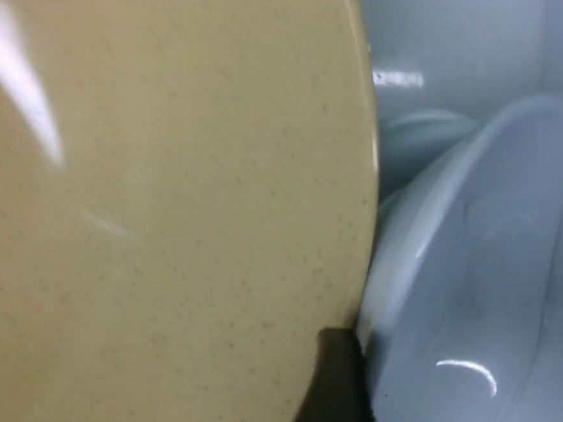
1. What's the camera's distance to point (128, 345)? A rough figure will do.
approximately 16cm
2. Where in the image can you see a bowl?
(106, 208)
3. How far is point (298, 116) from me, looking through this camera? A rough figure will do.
approximately 14cm
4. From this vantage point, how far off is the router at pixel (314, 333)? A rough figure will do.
This image doesn't seem to have a router in it.
